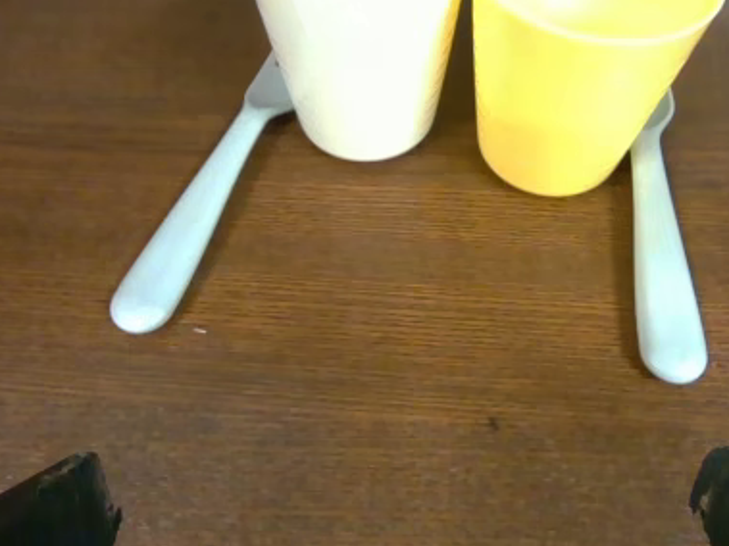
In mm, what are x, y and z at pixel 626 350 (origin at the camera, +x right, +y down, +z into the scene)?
(89, 26, 205)

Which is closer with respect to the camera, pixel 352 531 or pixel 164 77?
pixel 352 531

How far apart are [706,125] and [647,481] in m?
0.160

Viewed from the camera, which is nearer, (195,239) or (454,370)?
(454,370)

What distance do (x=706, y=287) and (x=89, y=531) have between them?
0.679 feet

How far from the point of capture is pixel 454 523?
181 mm

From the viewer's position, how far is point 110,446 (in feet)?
0.661

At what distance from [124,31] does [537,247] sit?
22.6 centimetres

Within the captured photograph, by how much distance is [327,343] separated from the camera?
215 mm

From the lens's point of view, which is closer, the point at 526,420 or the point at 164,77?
the point at 526,420

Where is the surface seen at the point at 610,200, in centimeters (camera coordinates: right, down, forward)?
(9.7, -2.9, 23.9)

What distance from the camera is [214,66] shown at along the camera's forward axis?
0.294 metres

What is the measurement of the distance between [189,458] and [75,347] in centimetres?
5.9

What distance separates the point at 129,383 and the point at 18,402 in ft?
0.116

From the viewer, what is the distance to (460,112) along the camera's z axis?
0.269 meters

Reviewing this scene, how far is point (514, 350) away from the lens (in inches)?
8.20

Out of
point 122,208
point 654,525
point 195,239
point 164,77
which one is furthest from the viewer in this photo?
point 164,77

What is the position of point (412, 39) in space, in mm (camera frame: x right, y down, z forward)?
(16, -75, 199)

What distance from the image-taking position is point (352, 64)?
0.669 ft

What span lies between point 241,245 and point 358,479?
98 millimetres

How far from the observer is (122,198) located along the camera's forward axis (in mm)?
255

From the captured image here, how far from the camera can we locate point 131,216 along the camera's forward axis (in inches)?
9.84

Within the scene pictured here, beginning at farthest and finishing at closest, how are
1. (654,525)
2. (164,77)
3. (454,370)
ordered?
(164,77) → (454,370) → (654,525)
